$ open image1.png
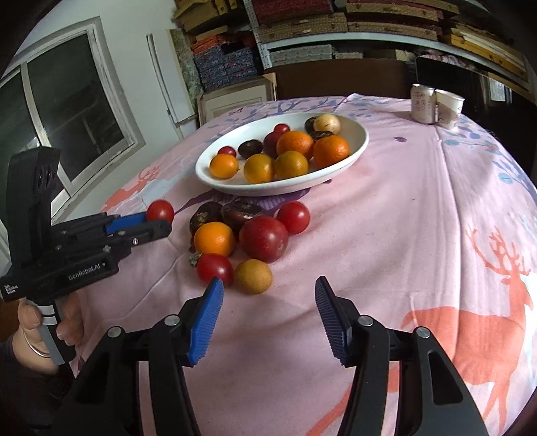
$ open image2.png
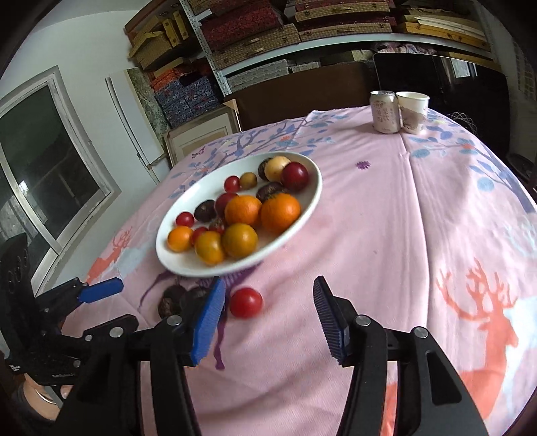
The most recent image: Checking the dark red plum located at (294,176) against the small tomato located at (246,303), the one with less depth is the small tomato.
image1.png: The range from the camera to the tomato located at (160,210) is 7 inches.
